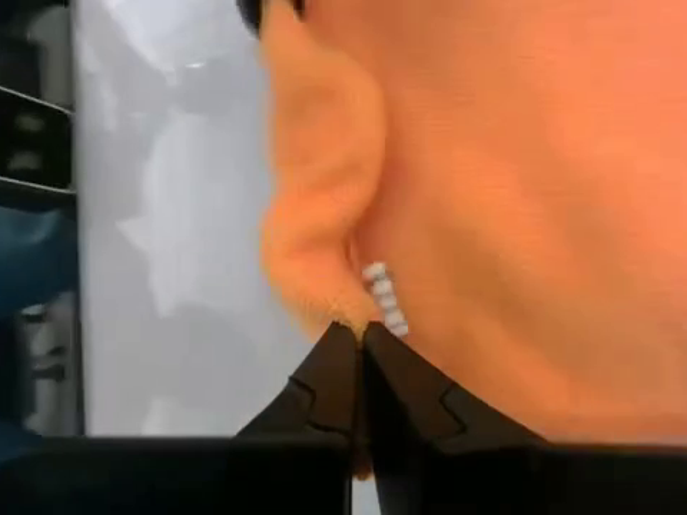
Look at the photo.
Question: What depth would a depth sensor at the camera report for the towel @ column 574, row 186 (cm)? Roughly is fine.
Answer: 12

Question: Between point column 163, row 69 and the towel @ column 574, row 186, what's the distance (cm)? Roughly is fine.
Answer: 17

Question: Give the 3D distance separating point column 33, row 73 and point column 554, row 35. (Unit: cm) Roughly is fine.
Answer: 24

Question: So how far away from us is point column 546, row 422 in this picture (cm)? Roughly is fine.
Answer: 12

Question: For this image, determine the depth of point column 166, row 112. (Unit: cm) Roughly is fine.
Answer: 20

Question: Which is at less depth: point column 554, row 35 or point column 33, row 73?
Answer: point column 554, row 35

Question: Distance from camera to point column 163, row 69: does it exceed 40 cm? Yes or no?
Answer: no

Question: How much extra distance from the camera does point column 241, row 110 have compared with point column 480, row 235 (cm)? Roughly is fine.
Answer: 5

